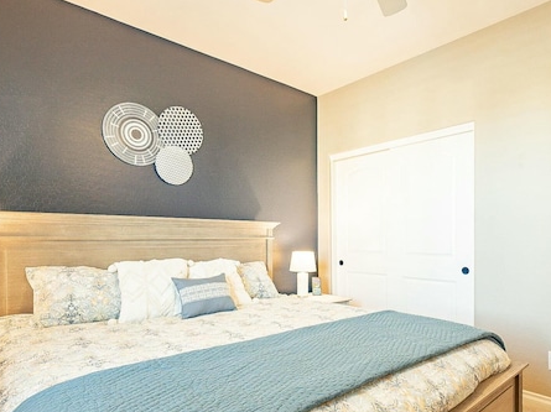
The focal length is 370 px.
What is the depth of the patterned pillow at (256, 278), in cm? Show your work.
Opposite edges: (248, 262), (266, 298)
Real size ≈ 33.8 cm
Apparent size = √((266 - 248)² + (298 - 262)²) = 40 px
Depth = focal length · real size / apparent size = 370 · 33.8 / 40 = 312.6 cm
